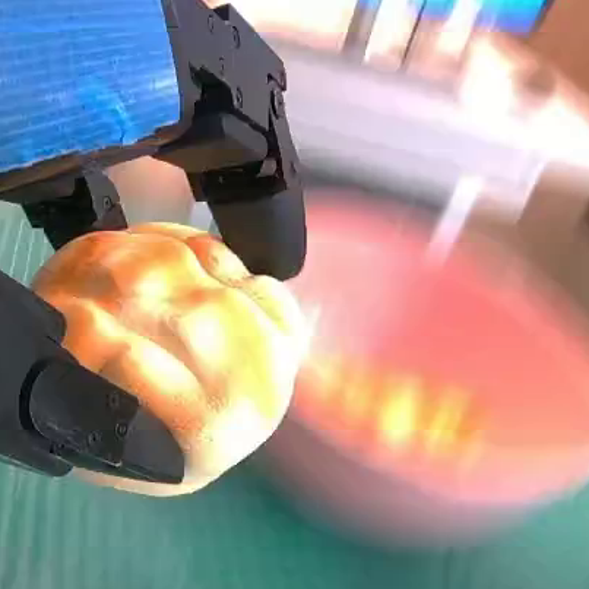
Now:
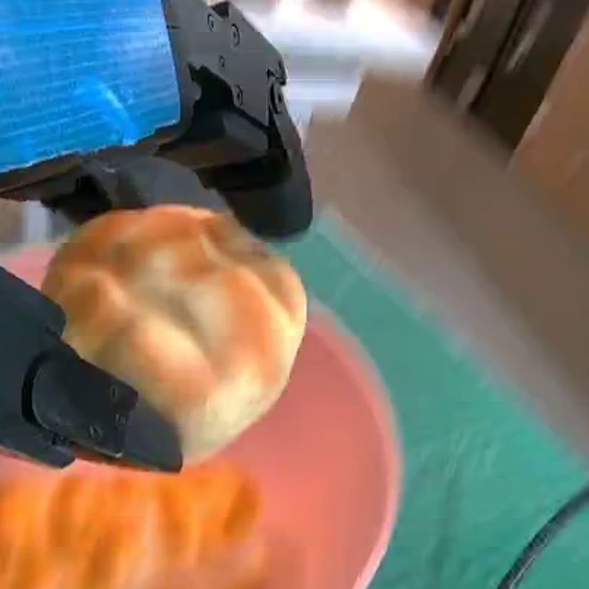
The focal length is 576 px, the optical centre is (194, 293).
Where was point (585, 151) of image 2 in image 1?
out of view
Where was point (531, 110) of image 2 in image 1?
out of view
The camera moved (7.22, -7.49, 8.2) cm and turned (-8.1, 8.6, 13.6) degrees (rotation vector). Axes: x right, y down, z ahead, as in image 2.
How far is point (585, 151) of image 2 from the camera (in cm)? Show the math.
Match in image 1: out of view, so can't triangulate
Estimated depth ≈ 203.5 cm
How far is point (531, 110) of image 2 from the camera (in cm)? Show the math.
Match in image 1: out of view, so can't triangulate
Estimated depth ≈ 228.4 cm
